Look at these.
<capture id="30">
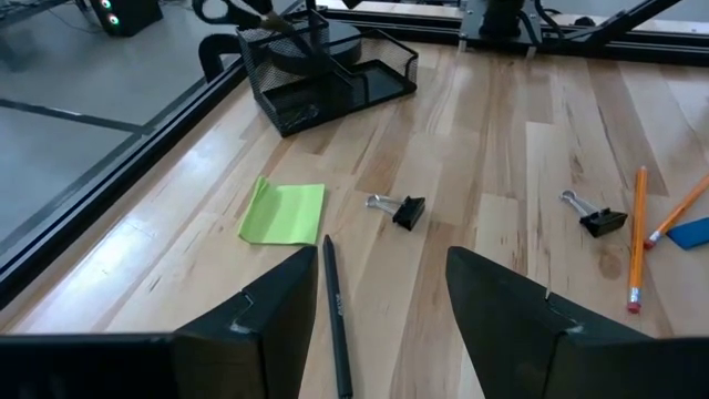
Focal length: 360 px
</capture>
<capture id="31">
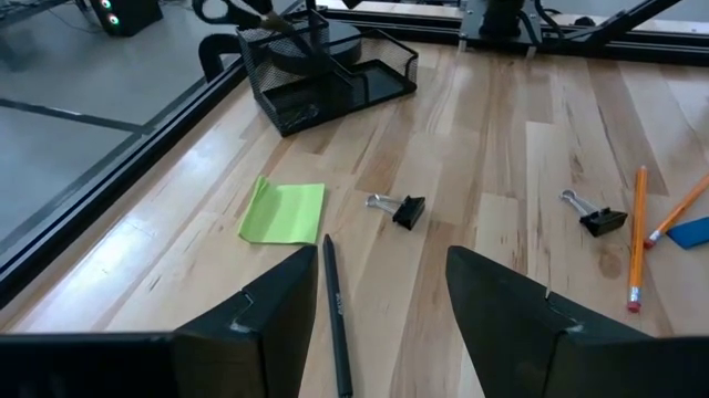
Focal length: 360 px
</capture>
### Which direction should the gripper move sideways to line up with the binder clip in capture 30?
Right.

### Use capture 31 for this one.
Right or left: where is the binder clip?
Right.

